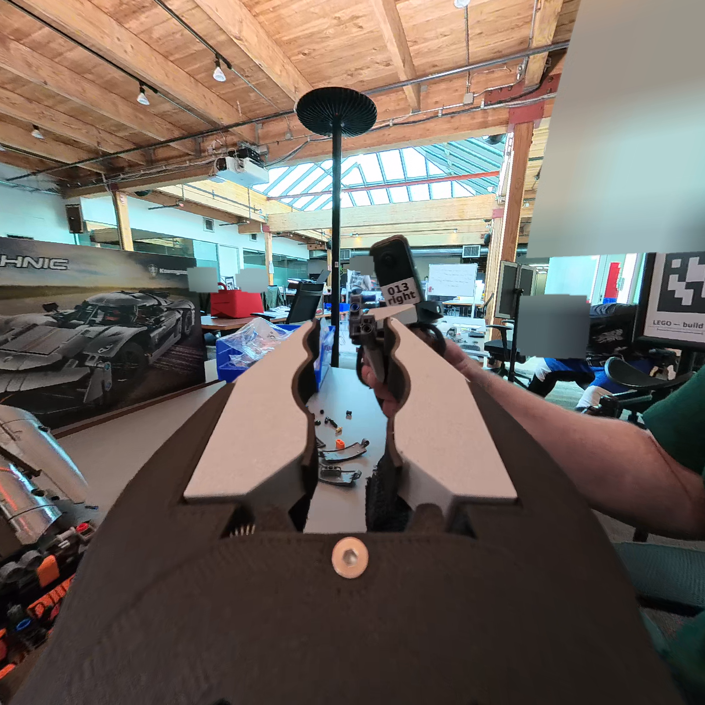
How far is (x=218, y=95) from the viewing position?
3.820m

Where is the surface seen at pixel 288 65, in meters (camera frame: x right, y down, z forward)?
(-0.699, -3.127, 3.227)

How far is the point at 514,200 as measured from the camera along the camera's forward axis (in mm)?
3495

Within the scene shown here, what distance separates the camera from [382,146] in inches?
155.65

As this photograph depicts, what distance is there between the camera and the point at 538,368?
2.094 m

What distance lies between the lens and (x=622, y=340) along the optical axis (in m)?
1.760

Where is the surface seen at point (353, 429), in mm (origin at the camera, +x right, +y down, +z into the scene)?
(2, 116, 444)

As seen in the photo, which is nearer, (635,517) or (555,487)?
(555,487)

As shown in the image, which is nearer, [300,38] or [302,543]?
[302,543]

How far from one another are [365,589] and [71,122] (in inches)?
271.19

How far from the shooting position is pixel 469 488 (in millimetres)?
63

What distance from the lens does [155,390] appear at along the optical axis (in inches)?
21.60

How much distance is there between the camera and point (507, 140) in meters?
3.698

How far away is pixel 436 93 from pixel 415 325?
4650 mm

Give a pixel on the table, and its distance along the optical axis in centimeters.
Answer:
(126, 450), 37.7 centimeters

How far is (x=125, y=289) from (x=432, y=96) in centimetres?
453.8

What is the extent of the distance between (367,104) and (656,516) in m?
1.744

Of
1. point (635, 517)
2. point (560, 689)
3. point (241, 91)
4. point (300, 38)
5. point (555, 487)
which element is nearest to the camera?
point (560, 689)
